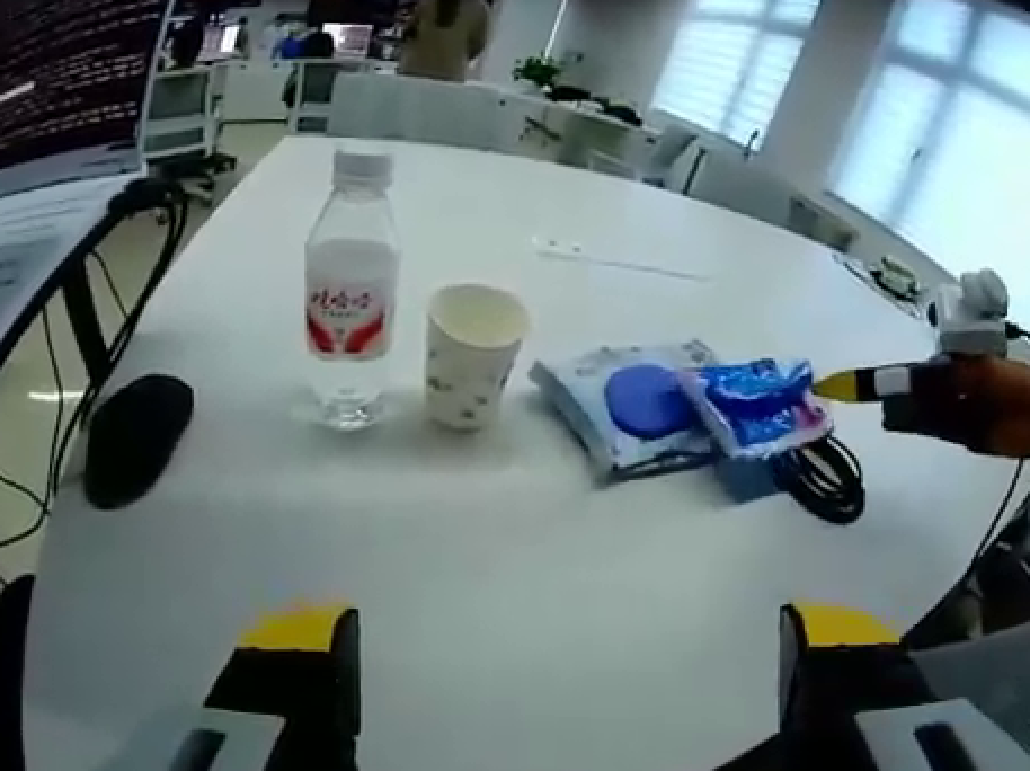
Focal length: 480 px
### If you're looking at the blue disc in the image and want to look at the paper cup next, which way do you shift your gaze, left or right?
Left

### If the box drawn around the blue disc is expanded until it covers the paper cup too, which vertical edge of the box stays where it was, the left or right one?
Right

